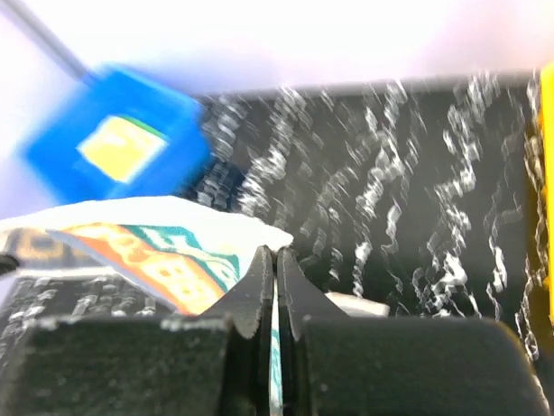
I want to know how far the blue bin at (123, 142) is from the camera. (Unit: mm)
Approx. 839 mm
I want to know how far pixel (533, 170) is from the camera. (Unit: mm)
Approx. 507 mm
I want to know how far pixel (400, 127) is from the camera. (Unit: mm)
Approx. 630 mm
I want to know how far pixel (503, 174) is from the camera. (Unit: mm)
Approx. 519 mm
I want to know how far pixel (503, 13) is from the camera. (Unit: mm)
Approx. 505 mm
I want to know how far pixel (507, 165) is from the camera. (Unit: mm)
Approx. 524 mm
